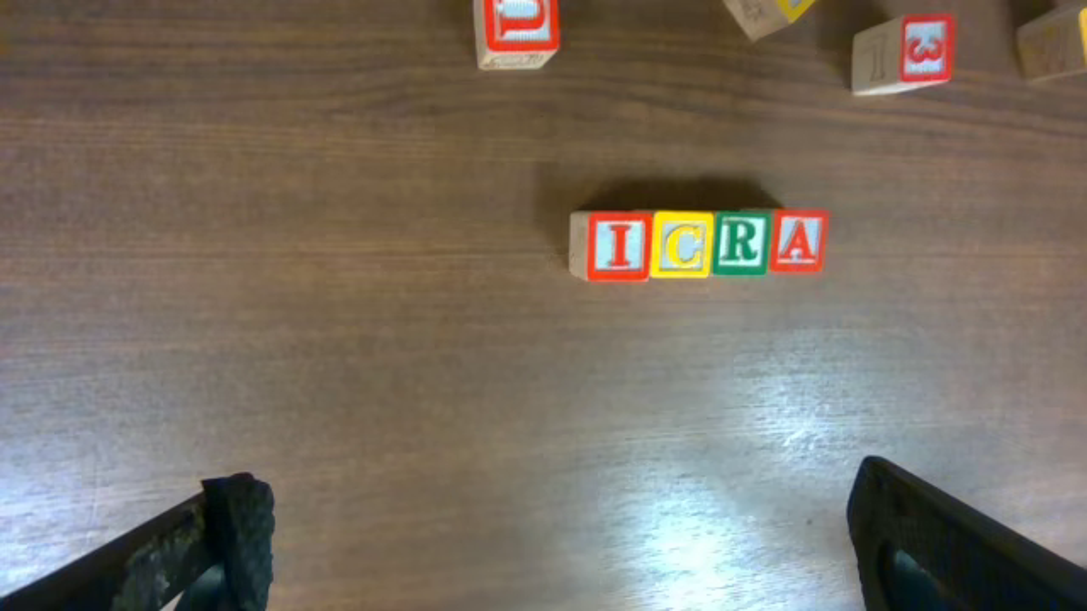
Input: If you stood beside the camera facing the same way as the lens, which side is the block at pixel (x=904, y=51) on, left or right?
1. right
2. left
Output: 1. right
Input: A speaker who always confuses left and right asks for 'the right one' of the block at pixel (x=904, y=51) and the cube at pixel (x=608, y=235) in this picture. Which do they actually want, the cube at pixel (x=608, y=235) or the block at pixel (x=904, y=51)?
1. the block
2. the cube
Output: 2. the cube
